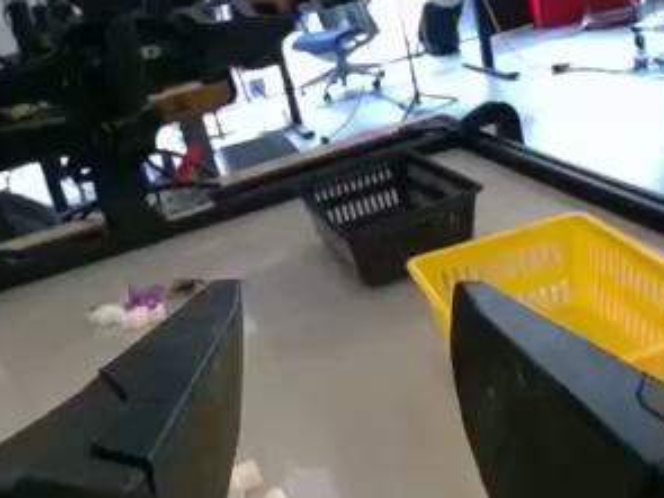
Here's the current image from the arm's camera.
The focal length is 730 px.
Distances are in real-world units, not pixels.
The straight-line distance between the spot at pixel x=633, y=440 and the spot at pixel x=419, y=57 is 411 cm.
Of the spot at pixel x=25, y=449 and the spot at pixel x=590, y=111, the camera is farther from the spot at pixel x=590, y=111.
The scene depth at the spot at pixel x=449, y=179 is 58 cm.
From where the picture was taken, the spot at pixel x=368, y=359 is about 46 cm away.
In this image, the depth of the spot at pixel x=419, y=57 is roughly 401 cm.
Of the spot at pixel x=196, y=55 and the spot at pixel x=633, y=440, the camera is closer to the spot at pixel x=633, y=440.
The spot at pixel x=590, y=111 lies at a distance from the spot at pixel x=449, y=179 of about 319 cm.
